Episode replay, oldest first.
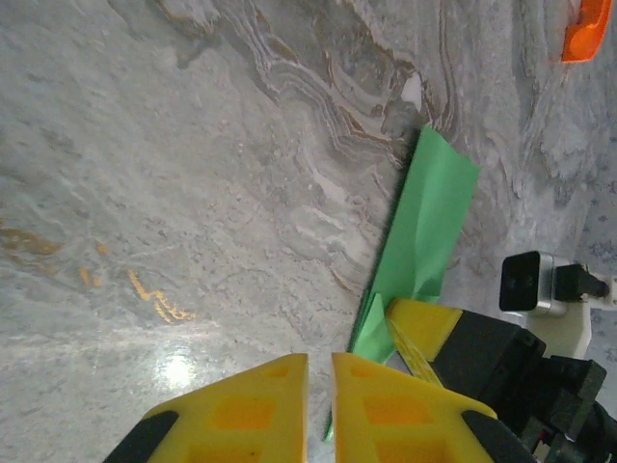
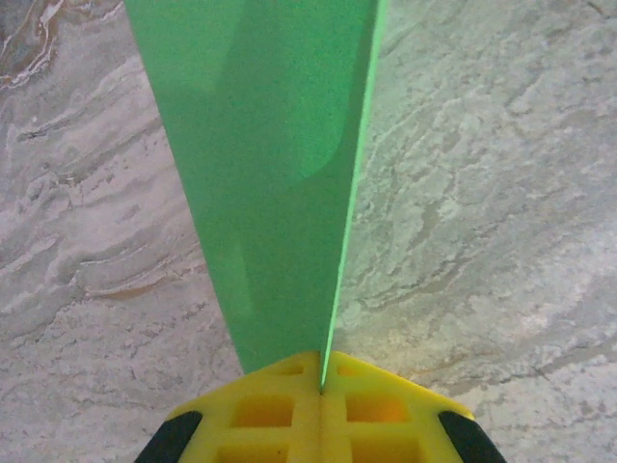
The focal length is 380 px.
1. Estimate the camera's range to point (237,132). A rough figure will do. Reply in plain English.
The distance between the camera and point (237,132) comes out to 0.10 meters.
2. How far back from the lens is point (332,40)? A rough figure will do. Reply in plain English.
From the lens, point (332,40) is about 0.09 meters away.
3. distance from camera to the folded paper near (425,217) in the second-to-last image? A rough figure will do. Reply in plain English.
From the look of it, the folded paper near (425,217) in the second-to-last image is 0.25 meters from the camera.
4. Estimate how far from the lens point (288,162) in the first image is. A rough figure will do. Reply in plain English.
Relative to the camera, point (288,162) in the first image sits at a depth of 0.16 meters.
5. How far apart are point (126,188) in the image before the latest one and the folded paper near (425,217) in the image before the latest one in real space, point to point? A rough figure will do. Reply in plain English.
The actual distance between point (126,188) in the image before the latest one and the folded paper near (425,217) in the image before the latest one is close to 0.18 meters.
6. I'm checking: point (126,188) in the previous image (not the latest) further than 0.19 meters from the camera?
No.
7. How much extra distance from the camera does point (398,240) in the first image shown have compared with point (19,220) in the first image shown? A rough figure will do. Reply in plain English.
Behind point (19,220) in the first image shown, at a greater camera distance, sits point (398,240) in the first image shown, by 0.13 meters.
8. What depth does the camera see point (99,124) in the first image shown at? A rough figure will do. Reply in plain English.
From the look of it, point (99,124) in the first image shown is 0.11 meters from the camera.
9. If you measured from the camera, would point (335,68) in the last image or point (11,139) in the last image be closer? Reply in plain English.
When point (335,68) in the last image and point (11,139) in the last image are compared by distance to the camera, the closer is point (335,68) in the last image.
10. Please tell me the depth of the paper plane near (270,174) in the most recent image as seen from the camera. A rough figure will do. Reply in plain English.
Relative to the camera, the paper plane near (270,174) in the most recent image sits at a depth of 0.10 meters.
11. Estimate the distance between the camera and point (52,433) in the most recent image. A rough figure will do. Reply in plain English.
The z-distance from the camera to point (52,433) in the most recent image is 0.12 meters.
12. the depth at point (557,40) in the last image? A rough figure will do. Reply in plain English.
The distance between the lens and point (557,40) in the last image is 0.08 meters.
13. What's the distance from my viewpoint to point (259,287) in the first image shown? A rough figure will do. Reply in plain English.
Measured from the camera, point (259,287) in the first image shown is 0.16 meters away.
